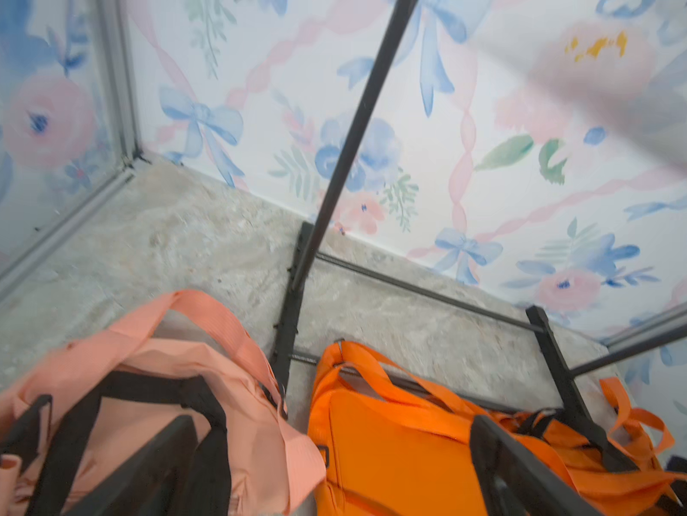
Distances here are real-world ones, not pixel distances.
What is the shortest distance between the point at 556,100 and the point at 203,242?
567mm

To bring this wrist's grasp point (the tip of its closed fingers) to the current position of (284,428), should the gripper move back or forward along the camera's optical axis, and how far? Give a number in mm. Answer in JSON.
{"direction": "forward", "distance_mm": 177}

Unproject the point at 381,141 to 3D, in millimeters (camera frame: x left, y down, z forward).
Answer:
(-63, -186, 500)

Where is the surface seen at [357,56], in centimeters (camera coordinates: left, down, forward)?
(-2.0, -27.0, 42.0)

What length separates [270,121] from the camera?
48.9 cm

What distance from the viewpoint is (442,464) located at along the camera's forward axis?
371 mm

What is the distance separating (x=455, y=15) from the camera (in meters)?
0.38

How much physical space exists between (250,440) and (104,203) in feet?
1.29

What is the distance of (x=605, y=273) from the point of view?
0.64 meters

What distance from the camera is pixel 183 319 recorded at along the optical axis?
373mm

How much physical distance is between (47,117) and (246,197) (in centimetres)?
27.9

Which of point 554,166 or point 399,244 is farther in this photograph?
point 399,244

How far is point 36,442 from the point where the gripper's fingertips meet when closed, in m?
0.25

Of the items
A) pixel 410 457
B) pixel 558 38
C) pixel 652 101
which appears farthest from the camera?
pixel 652 101

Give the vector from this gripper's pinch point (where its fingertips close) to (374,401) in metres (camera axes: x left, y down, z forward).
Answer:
(-0.042, 0.118, 0.268)

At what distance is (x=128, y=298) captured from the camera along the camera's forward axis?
1.179ft

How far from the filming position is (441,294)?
2.002 feet

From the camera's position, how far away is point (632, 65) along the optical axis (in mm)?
402

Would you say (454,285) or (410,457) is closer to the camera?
(410,457)

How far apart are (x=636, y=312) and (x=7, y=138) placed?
3.869 feet

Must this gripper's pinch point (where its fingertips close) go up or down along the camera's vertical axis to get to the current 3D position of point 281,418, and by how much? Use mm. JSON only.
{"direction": "down", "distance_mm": 99}

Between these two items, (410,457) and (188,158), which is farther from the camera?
(188,158)

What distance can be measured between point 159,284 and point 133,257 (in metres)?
0.05

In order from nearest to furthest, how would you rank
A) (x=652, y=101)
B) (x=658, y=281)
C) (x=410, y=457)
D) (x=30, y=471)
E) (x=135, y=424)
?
(x=30, y=471) → (x=135, y=424) → (x=410, y=457) → (x=652, y=101) → (x=658, y=281)

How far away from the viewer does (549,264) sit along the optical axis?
636 mm

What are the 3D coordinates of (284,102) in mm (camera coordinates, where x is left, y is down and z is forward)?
(97, -235, 468)

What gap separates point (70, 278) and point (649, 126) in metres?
0.82
